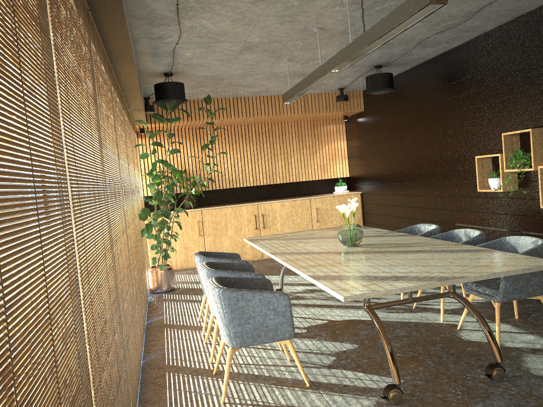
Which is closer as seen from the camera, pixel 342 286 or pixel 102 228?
pixel 102 228

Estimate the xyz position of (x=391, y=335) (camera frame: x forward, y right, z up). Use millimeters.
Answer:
(4984, 1273, -1402)

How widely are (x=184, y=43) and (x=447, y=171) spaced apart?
4.55 meters

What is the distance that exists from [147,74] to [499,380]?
5.98 meters

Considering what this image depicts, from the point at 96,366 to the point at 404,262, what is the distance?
2.86 m

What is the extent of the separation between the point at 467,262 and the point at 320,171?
296 inches

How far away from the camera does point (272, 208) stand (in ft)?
34.3

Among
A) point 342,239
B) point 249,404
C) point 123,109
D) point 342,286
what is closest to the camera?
point 342,286

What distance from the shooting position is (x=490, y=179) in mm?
6284

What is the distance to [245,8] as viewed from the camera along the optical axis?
15.5 ft

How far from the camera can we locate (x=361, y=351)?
182 inches

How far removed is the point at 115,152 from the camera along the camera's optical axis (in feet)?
14.3

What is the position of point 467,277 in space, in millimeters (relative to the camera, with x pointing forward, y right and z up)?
(3429, 1429, -539)

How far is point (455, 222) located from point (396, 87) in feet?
9.52

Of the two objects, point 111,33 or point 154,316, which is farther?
point 154,316

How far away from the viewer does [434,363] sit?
419 cm

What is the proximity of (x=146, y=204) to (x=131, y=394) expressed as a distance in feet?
24.5

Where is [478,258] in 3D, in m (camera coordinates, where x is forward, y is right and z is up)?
(4.05, 1.78, -0.47)

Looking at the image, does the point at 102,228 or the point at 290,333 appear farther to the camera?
the point at 290,333

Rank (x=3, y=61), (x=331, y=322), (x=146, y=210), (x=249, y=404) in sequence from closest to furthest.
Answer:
(x=3, y=61)
(x=249, y=404)
(x=331, y=322)
(x=146, y=210)

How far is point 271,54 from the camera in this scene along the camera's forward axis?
6.55 metres

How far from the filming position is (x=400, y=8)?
3632mm

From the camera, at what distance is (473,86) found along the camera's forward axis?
6775 millimetres
